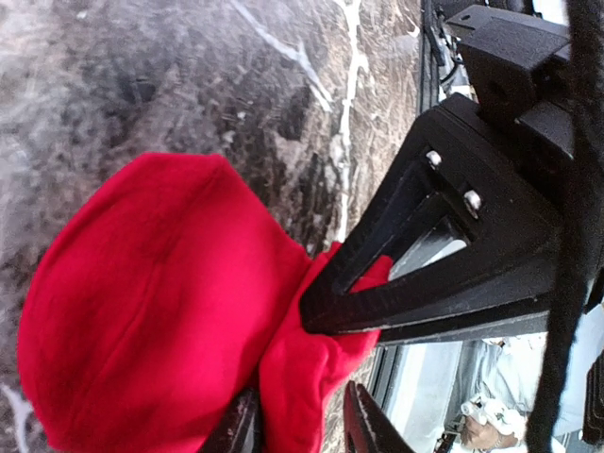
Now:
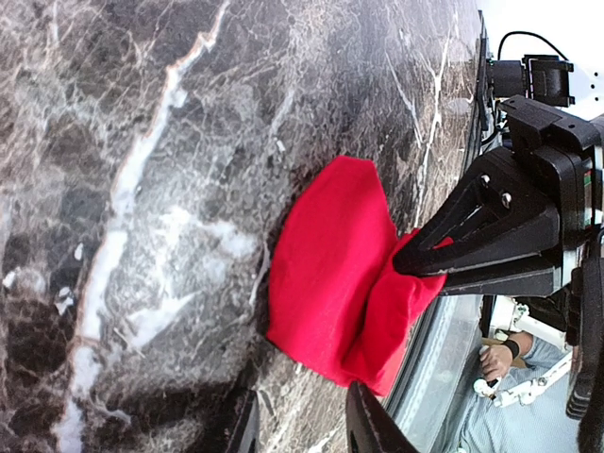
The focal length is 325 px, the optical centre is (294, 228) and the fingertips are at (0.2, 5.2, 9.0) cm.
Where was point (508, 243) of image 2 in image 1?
[476, 293]
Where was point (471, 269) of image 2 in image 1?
[417, 324]
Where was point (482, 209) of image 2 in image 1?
[436, 199]
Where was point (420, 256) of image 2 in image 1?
[332, 305]
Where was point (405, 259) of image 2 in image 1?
[313, 306]
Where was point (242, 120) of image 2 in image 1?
out of view
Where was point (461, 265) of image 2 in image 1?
[398, 322]
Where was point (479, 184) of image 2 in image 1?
[426, 165]
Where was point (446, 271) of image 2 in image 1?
[377, 328]
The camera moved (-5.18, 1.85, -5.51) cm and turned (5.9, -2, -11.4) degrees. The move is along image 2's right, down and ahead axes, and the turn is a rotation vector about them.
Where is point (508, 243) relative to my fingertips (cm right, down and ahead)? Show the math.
Same point in image 1: (476, 293)
Lens distortion: significant, but it mostly cancels in the depth
Without the rotation = (476, 293) rotated by (-5.9, 2, 11.4) degrees = (477, 368)
Disparity in y = 368 − 243 = 125 px
Pixels from centre = 368 − 228 = 140 px
Depth = (focal length × move down − pixels from centre × move ahead) ÷ disparity = (325 × 1.85 − 140 × (-5.51)) ÷ 125 = (601.25 − (-771.4)) ÷ 125 = 1372.65 ÷ 125 = 11.0 cm
Right of the camera ≈ 8.5 cm
Down from the camera ≈ 0.6 cm
Offset = (right, down, depth) − fingertips = (8.5, 0.6, 11.0) − (0.2, 5.2, 9.0) = (8.3, -4.6, 2.0) cm
Would closing now pinch that exact spot? no
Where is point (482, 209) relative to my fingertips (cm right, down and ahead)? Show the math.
Same point in image 1: (436, 199)
Lens distortion: significant, but it mostly cancels in the depth
Without the rotation = (436, 199) rotated by (-5.9, 2, 11.4) degrees = (449, 262)
Disparity in y = 262 − 209 = 53 px
Pixels from centre = 262 − 228 = 34 px
Depth = (focal length × move down − pixels from centre × move ahead) ÷ disparity = (325 × 1.85 − 34 × (-5.51)) ÷ 53 = (601.25 − (-187.34)) ÷ 53 = 788.59 ÷ 53 = 14.9 cm
Right of the camera ≈ 9.8 cm
Down from the camera ≈ -1.0 cm
Offset = (right, down, depth) − fingertips = (9.8, -1.0, 14.9) − (0.2, 5.2, 9.0) = (9.6, -6.2, 5.9) cm
Would closing now pinch that exact spot? no
